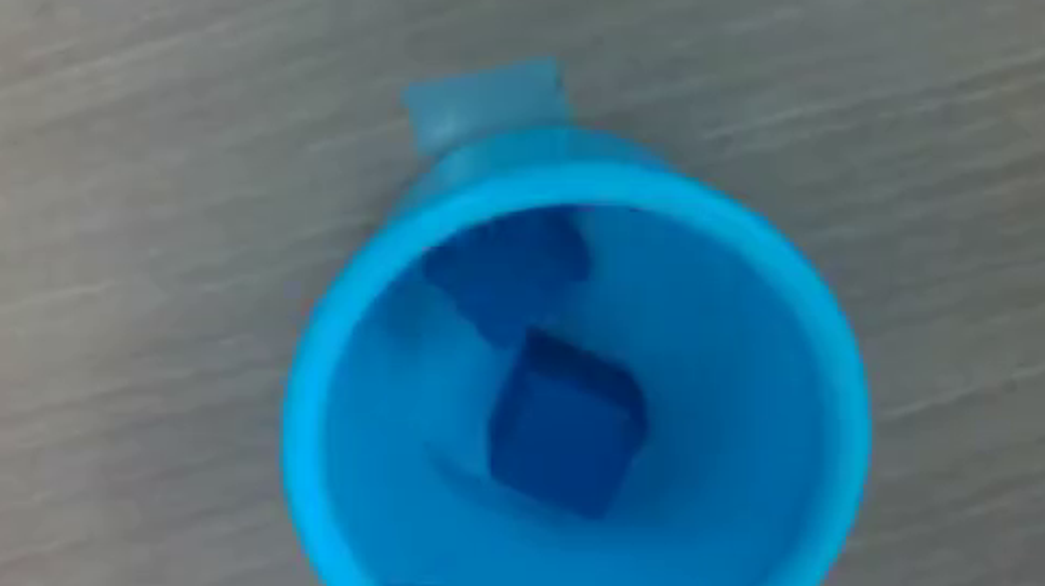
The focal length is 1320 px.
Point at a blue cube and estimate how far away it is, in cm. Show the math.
Position in the image: (570, 427)
Edges: (537, 497), (599, 357)
Apparent size = sqrt((599 - 537)**2 + (497 - 357)**2) = 153 px
Physical size ~ 3.3 cm
Depth = focal length * physical size / apparent size = 1320 * 3.3 / 153 = 28.5 cm
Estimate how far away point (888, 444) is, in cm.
30.6
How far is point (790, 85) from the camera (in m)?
0.284
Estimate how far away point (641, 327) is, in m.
0.289
